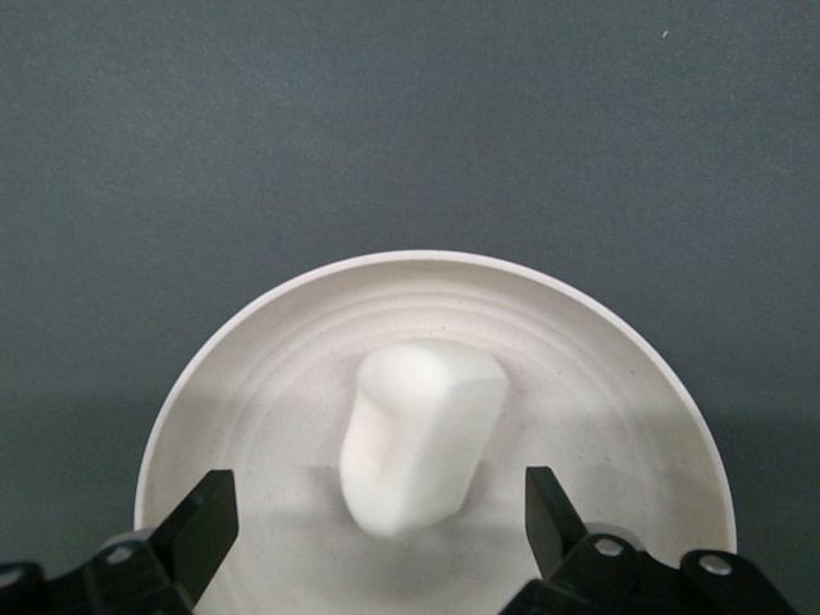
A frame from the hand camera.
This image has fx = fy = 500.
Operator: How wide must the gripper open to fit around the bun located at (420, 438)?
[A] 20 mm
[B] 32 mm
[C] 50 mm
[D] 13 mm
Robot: [C]
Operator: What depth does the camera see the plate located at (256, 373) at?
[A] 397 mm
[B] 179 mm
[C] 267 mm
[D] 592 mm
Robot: [B]
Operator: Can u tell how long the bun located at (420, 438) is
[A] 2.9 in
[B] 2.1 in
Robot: [A]
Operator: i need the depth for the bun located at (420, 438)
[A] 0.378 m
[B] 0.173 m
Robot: [B]
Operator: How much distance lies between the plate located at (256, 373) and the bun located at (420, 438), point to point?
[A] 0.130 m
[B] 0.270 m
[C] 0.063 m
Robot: [C]
